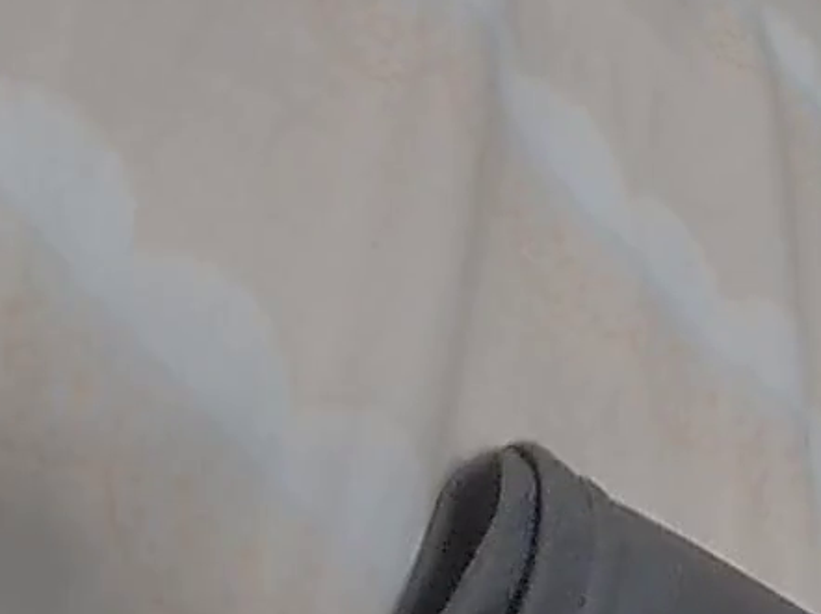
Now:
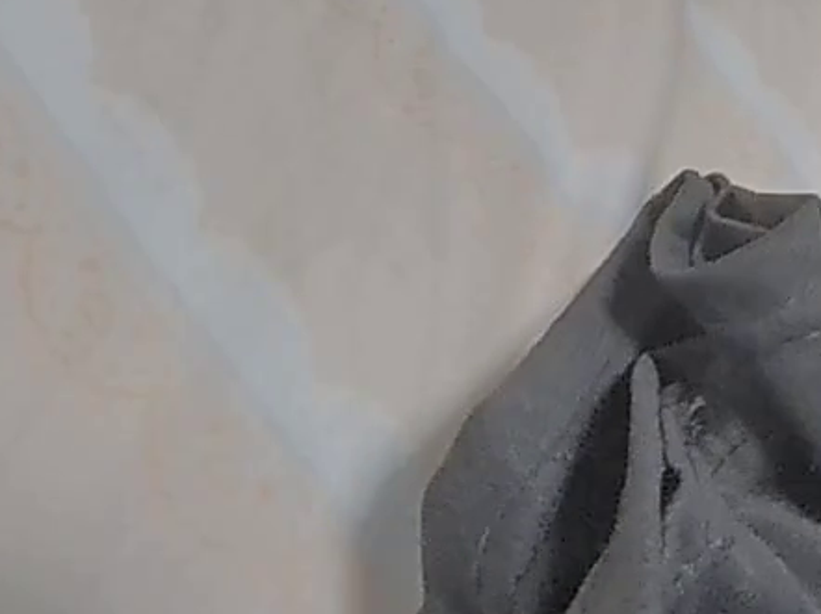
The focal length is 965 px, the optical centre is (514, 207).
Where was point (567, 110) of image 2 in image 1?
[283, 345]
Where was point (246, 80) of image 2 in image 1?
out of view
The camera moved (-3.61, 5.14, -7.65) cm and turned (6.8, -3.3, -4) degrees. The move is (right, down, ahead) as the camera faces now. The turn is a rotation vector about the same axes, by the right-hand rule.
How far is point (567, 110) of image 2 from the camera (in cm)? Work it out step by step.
In image 1: (283, 345)
Lens distortion: small
Corrected for the turn = (283, 345) rotated by (-6.8, 3.3, 4) degrees = (323, 447)
Parallax in y = 447 − 110 = 337 px
Pixels from centre = 447 − 207 = 240 px
Depth = (focal length × move down − pixels from centre × move ahead) / parallax = (965 × 5.14 − 240 × (-7.65)) / 337 = (4960.1 − (-1836)) / 337 = 6796.1 / 337 = 20.2 cm
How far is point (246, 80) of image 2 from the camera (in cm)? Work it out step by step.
In image 1: out of view, so can't triangulate
Depth ≈ 16.0 cm
